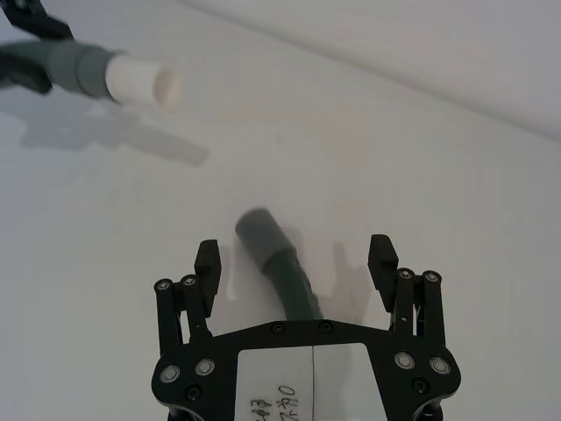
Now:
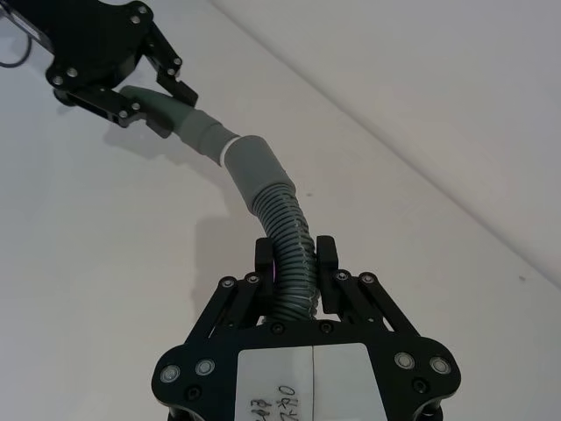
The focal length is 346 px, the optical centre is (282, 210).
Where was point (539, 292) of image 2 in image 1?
out of view
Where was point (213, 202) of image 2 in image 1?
[156, 175]
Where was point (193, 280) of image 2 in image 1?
[148, 268]
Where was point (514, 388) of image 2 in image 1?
out of view
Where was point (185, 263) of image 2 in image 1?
[135, 252]
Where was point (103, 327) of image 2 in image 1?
[43, 355]
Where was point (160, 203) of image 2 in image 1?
[93, 194]
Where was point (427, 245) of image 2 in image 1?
[427, 153]
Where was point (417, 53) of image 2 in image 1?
out of view
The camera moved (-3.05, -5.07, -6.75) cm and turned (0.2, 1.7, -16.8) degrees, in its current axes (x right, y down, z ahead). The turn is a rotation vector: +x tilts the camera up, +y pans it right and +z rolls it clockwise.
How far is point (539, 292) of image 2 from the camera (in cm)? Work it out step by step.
Match in image 1: out of view, so can't triangulate
Depth by eye ≈ 38.3 cm
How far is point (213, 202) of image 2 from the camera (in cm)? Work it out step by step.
Match in image 1: (156, 175)
Lens distortion: small
Corrected for the turn = (156, 175) rotated by (-0.2, -1.7, 16.8) degrees = (160, 139)
Disparity in y = 139 - 202 = -63 px
Pixels from centre = 139 - 210 = -71 px
Depth = (focal length * move down - pixels from centre * move ahead) / disparity = (346 * (-5.07) - (-71) * (-6.75)) / (-63) = (-1754.22 - 479.25) / (-63) = -2233.47 / (-63) = 35.5 cm
